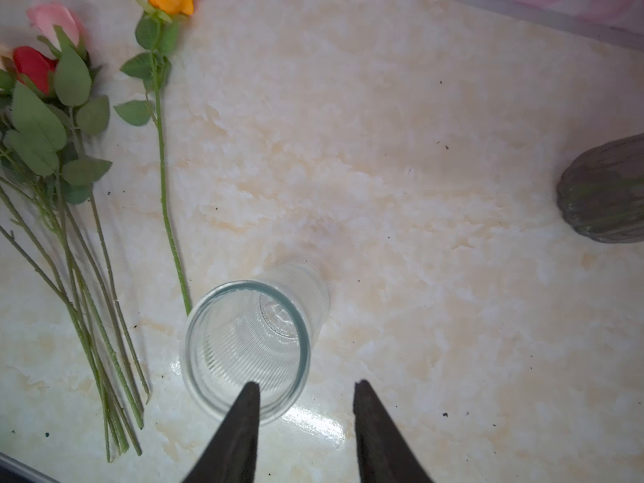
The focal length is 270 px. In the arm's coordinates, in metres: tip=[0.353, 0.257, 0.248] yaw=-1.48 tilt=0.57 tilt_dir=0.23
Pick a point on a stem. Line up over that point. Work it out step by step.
Stem: pixel (155, 77)
Going straight down, the gripper lands at: (308, 361)
Gap right in the picture ~ -0.209 m
Gap up in the picture ~ 0.276 m
Picture right, in the arm's axes = (cos(yaw), sin(yaw)) = (cos(-1.48), sin(-1.48)) = (0.091, -0.996)
Picture up, in the arm's axes = (-sin(yaw), cos(yaw)) = (0.996, 0.091)
Move = gap right * picture right + gap up * picture up = -0.209 * (0.091, -0.996) + 0.276 * (0.996, 0.091) = (0.256, 0.233) m
Goal = tip + move = (0.353, 0.257) + (0.256, 0.233) = (0.609, 0.490) m
Length of the move = sqrt(0.256**2 + 0.233**2) = 0.346 m
Lined up before moving (within 0.02 m)? 0.346 >= 0.02, so no
